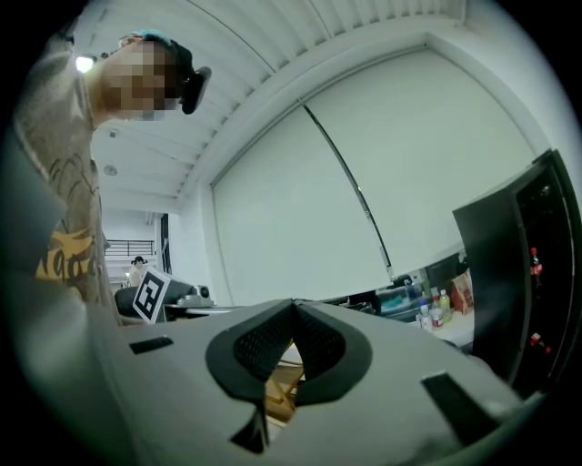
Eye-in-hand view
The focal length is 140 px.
how far away is the point at (288,161) from the camera in this shot
A) 3.8 ft
B) 5.9 ft
C) 2.5 ft
A
Which of these two is further from the camera: the point at (329,161), the point at (185,263)?
A) the point at (185,263)
B) the point at (329,161)
A
Find the depth of the point at (230,120).
A) 13.3 ft
B) 4.3 ft
C) 2.5 ft
D) 7.6 ft
B
Looking at this photo, what's the depth of the point at (204,190)?
A) 13.2 ft
B) 6.0 ft
C) 28.9 ft
B
